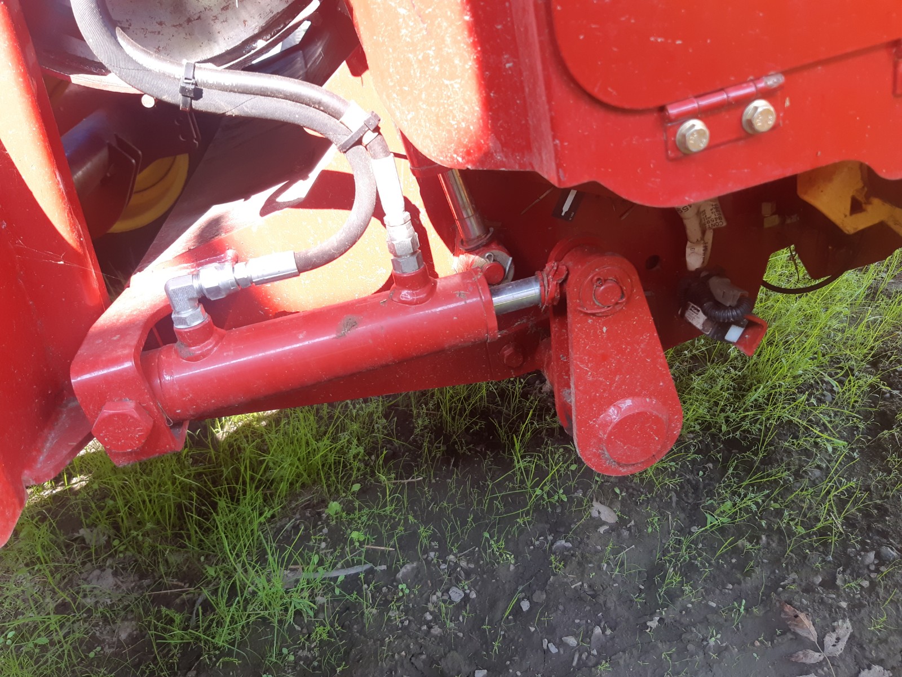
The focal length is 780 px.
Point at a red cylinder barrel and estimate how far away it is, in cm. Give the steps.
Position in the image: (320, 346)
Edges: (153, 389), (491, 302)
Apparent size = sqrt((491 - 153)^2 + (389 - 302)^2) = 349 px
Real size ≈ 24.7 cm
Depth = focal length * real size / apparent size = 780 * 24.7 / 349 = 55.2 cm
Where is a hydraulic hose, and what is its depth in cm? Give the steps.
Position in the image: (240, 79)
Edges: (119, 45), (346, 106)
Apparent size = sqrt((346 - 119)^2 + (106 - 45)^2) = 235 px
Real size ≈ 15.7 cm
Depth = focal length * real size / apparent size = 780 * 15.7 / 235 = 52.1 cm
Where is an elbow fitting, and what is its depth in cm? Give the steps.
Position in the image: (223, 284)
Edges: (169, 304), (293, 256)
Apparent size = sqrt((293 - 169)^2 + (304 - 256)^2) = 133 px
Real size ≈ 9.4 cm
Depth = focal length * real size / apparent size = 780 * 9.4 / 133 = 55.1 cm
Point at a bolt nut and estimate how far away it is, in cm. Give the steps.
Position in the image: (123, 426)
Edges: (91, 431), (153, 421)
Apparent size = sqrt((153 - 91)^2 + (431 - 421)^2) = 63 px
Real size ≈ 4.2 cm
Depth = focal length * real size / apparent size = 780 * 4.2 / 63 = 52.0 cm
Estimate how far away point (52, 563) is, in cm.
74.6
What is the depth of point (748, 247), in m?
0.686
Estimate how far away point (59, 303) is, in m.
0.560
